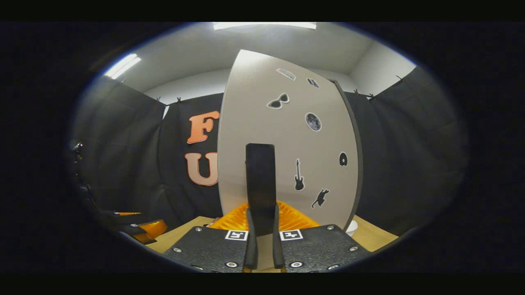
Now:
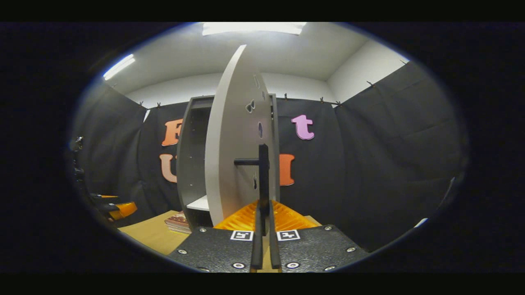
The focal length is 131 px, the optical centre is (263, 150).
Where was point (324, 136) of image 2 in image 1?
[365, 129]
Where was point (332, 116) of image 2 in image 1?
[369, 108]
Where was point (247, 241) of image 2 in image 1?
on the gripper
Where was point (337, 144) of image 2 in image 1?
[377, 137]
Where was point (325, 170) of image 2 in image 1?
[368, 165]
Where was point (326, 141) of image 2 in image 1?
[367, 134]
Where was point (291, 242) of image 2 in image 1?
on the gripper
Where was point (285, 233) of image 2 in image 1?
on the gripper
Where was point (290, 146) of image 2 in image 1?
hidden
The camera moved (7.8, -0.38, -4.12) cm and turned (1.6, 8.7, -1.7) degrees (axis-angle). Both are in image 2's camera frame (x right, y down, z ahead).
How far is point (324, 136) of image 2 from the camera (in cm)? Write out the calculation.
In image 1: (365, 129)
Lens distortion: too large to triangulate
Estimated depth ~ 44.1 cm
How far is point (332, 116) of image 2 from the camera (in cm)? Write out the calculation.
In image 1: (369, 108)
Lens distortion: too large to triangulate
Estimated depth ~ 45.8 cm
